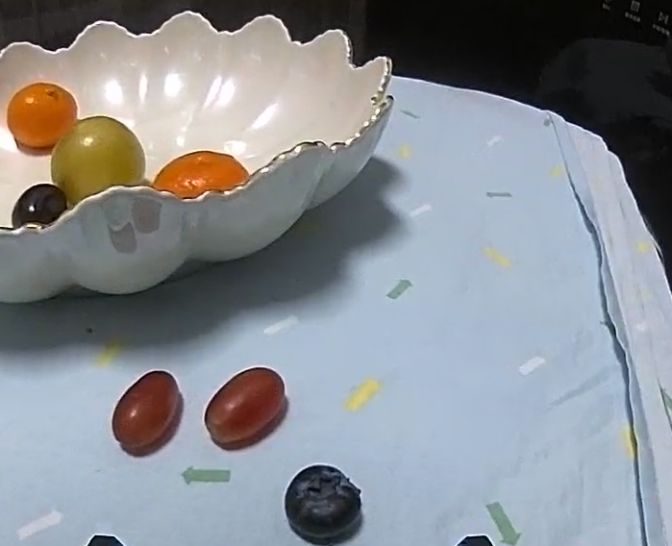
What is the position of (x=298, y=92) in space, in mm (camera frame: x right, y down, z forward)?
(-20, -107, 341)

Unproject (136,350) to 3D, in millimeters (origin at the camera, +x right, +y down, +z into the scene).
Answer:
(-74, 28, 213)

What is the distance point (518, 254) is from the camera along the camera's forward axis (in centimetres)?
27.5

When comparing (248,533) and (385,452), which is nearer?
(248,533)

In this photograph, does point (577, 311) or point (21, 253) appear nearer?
point (21, 253)

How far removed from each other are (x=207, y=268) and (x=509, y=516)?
0.16 meters

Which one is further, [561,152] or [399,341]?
[561,152]

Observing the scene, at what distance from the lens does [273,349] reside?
0.22m

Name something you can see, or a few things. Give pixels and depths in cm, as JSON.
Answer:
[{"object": "scalloped white bowl", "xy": [128, 261], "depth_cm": 19.1}, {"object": "blue cloth", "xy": [474, 319], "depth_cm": 23.4}, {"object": "blueberry", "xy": [325, 504], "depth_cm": 15.0}]

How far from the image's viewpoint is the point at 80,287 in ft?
0.70

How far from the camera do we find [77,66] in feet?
1.21

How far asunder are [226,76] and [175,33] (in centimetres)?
5.7

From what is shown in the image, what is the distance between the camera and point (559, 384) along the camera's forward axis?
206mm

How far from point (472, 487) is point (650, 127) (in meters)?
0.37

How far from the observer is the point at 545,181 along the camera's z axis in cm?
33.5

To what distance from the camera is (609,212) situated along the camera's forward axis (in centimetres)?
30.7

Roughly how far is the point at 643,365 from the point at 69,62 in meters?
0.39

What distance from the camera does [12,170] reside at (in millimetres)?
323
